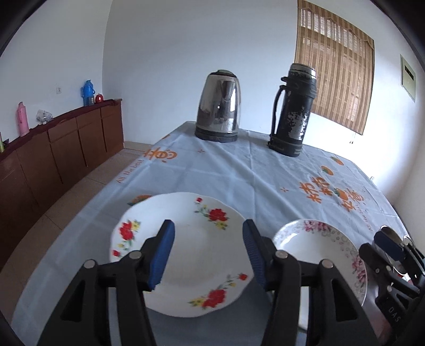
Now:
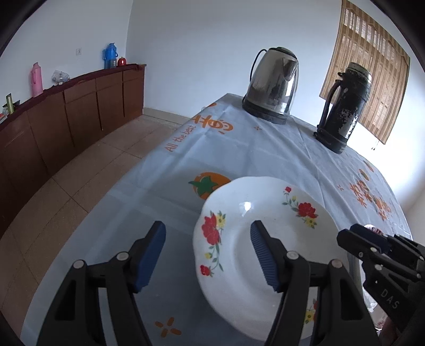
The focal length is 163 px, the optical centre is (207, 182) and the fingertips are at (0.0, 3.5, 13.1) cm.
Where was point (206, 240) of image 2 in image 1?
[121, 236]
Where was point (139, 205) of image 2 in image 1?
[94, 221]
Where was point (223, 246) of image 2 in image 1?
[136, 242]
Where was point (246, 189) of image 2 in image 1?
[159, 204]
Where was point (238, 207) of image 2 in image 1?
[153, 217]
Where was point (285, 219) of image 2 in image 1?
[197, 224]
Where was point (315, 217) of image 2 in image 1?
[225, 220]
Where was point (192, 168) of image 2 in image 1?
[132, 193]
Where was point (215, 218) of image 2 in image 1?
[131, 224]
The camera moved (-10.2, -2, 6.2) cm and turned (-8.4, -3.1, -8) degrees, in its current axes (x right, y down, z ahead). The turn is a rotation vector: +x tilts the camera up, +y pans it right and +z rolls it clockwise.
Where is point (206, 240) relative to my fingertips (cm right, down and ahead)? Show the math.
Match in image 1: (121, 236)
Lens distortion: too large to triangulate
Estimated depth ~ 12.3 cm
Right of the camera ~ -0.1 cm
Down from the camera ~ 4.6 cm
From the fingertips = (right, down, depth) - fingertips = (-0.1, 4.6, 12.3) - (0.0, 3.5, 13.1) = (-0.1, 1.1, -0.8) cm
Would closing now pinch that exact spot? yes
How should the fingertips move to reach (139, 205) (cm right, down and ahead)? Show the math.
Match in image 1: (94, 221)
Lens distortion: too large to triangulate
Estimated depth ~ 16.3 cm
Right of the camera ~ -7.3 cm
Down from the camera ~ 2.5 cm
From the fingertips = (right, down, depth) - fingertips = (-7.3, 2.5, 16.3) - (0.0, 3.5, 13.1) = (-7.3, -1.0, 3.2) cm
Would closing now pinch that exact spot? no
